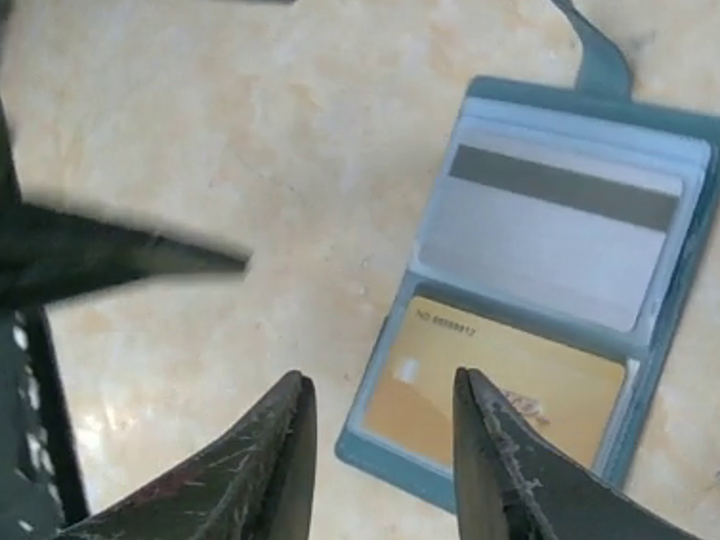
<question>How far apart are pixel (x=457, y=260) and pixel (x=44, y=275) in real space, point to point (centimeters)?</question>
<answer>14.3cm</answer>
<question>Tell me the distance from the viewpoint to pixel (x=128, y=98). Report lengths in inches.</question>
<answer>17.1in</answer>
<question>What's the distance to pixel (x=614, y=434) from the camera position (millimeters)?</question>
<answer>262mm</answer>
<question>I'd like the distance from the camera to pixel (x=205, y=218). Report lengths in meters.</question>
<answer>0.388m</answer>
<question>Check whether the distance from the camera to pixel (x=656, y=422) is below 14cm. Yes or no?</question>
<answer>no</answer>
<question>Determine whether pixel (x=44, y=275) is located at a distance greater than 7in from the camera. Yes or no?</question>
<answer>yes</answer>
